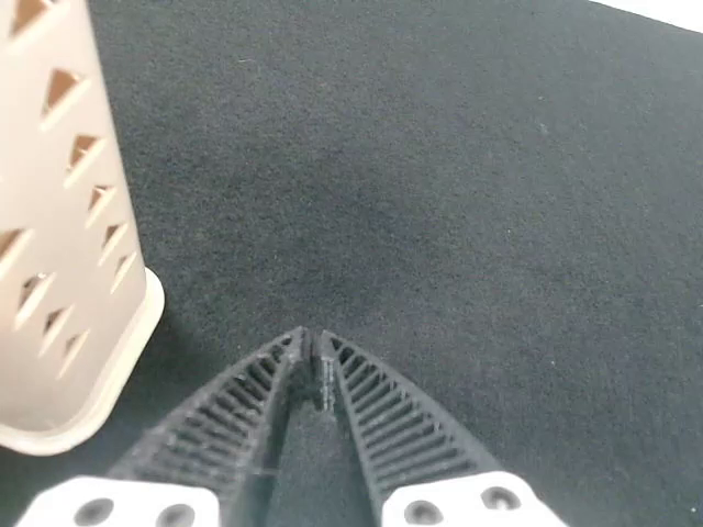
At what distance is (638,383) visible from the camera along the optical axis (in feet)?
0.752

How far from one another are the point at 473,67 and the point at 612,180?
11.3 centimetres

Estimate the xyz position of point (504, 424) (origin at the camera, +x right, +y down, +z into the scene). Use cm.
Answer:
(6.5, 6.9, 20.5)

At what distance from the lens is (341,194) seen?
0.810 feet

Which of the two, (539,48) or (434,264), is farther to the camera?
(539,48)

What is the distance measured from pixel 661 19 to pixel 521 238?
11.71 inches

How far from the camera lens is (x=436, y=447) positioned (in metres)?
0.091

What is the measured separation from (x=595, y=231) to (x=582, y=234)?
1.0cm

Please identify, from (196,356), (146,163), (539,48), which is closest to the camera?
(196,356)

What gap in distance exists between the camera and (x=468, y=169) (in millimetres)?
277

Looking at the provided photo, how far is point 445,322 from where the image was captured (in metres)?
0.223

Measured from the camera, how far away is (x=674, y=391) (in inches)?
9.10

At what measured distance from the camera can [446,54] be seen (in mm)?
329

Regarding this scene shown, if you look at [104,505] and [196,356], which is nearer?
[104,505]

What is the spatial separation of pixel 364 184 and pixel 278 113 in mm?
61

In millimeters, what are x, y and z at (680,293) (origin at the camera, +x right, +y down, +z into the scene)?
(177, 20, 264)

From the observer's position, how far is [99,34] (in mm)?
265

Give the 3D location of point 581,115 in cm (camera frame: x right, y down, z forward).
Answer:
(15.5, -9.2, 32.8)

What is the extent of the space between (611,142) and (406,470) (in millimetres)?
303

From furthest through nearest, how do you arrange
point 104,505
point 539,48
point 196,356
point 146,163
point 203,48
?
point 539,48, point 203,48, point 146,163, point 196,356, point 104,505

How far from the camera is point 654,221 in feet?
0.954

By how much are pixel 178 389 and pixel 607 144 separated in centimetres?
29.1

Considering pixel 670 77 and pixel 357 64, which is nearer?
pixel 357 64
